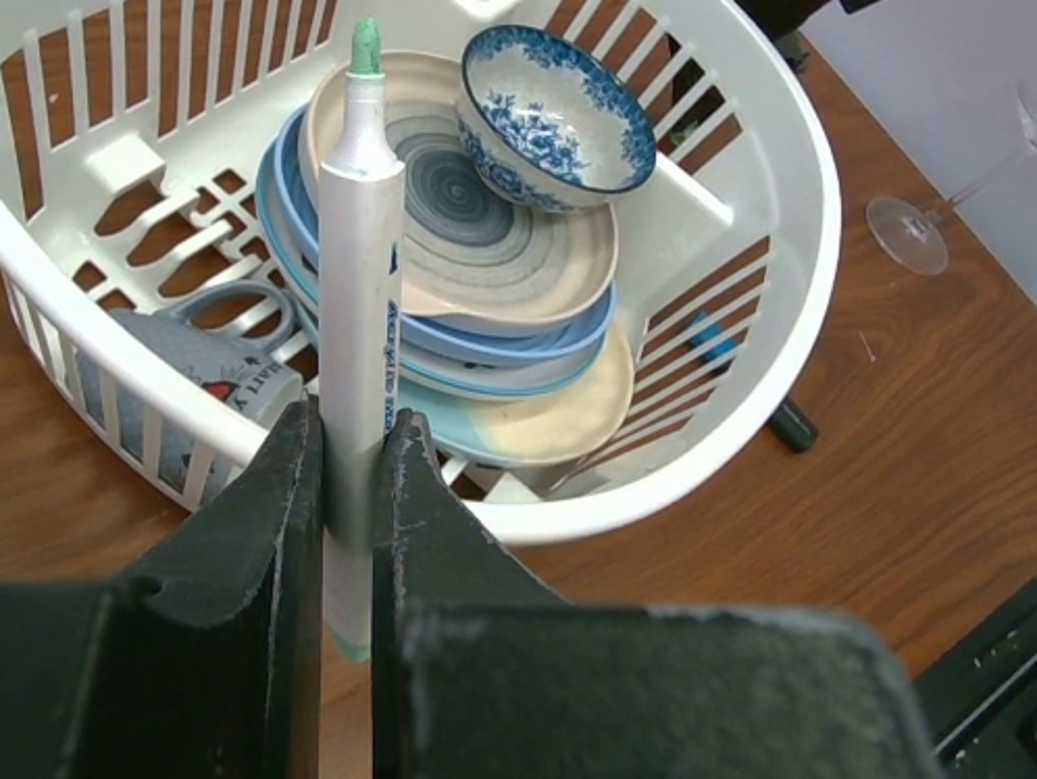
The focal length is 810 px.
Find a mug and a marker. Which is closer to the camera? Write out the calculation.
Mug: pixel (234, 369), depth ≈ 33.8 cm
Marker: pixel (363, 169), depth ≈ 11.3 cm
Compare the depths: 11.3 < 33.8
Closer to the camera: marker
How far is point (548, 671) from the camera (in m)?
0.031
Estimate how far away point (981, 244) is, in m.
0.712
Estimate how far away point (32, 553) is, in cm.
34.4
